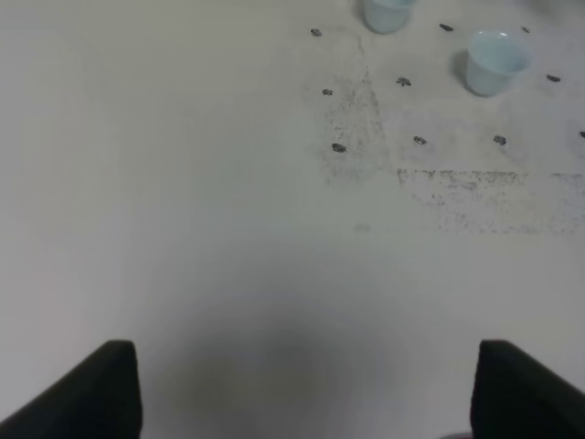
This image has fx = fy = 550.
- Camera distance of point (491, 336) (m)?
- 0.378 metres
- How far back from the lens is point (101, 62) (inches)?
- 18.5 inches
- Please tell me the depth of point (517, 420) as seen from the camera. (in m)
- 0.103 metres
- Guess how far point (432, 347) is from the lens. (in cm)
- 36.8 centimetres
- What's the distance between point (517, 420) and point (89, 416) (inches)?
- 3.0 inches
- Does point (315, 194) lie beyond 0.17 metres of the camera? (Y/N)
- Y
